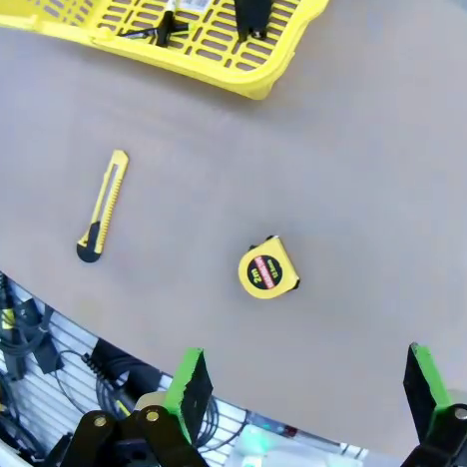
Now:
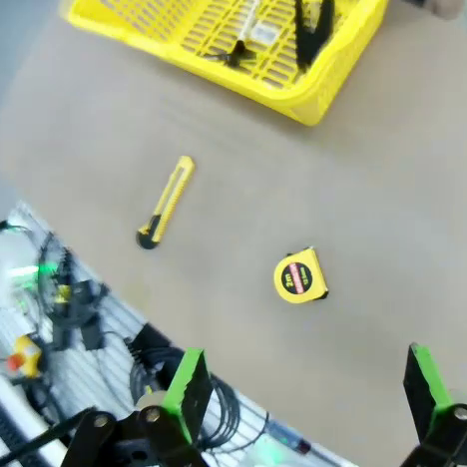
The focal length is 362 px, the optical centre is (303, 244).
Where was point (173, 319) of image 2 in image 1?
[133, 334]
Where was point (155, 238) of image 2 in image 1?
[97, 249]
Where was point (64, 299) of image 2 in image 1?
[10, 325]
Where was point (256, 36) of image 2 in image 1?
[187, 4]
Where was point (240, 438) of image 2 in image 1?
[224, 433]
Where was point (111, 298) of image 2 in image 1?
[59, 314]
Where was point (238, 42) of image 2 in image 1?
[167, 13]
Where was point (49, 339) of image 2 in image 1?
[4, 370]
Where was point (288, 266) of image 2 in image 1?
[254, 261]
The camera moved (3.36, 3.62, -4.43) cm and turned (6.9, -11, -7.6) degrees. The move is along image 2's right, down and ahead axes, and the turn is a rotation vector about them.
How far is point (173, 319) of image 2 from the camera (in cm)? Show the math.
Same point in image 1: (133, 334)
Lens distortion: too large to triangulate
Depth by eye ≈ 48.7 cm
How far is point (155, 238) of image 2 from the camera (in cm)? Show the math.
Same point in image 1: (97, 249)
Lens distortion: too large to triangulate
Depth by eye ≈ 48.0 cm
